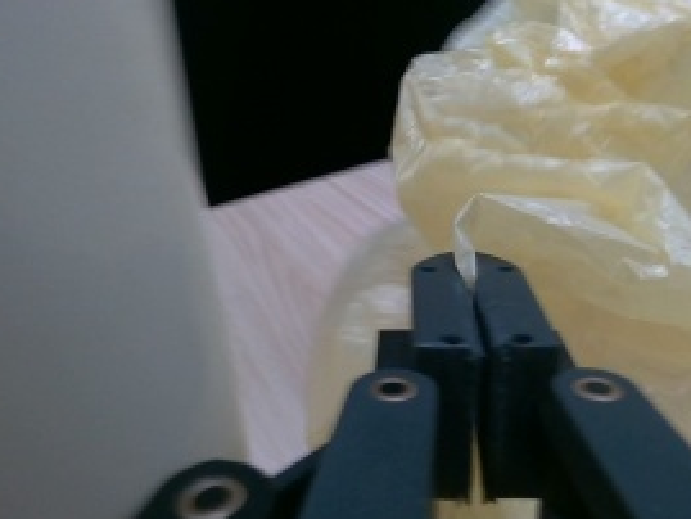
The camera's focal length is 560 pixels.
please estimate depth for point (525,116)
6.7 in
What depth would a depth sensor at the camera report for point (468,391)?
3.2 in
the depth at point (466,307)?
3.8 in
does point (348,199) sit further than 10 in away from the lens
Write 1 for yes and 0 for no.
1
what is distance of point (350,468) to the camera
2.3 in
What is the direct line distance between point (281,417) and point (468,391)?
9.2 in
what depth is point (281,417) at
11.8 in
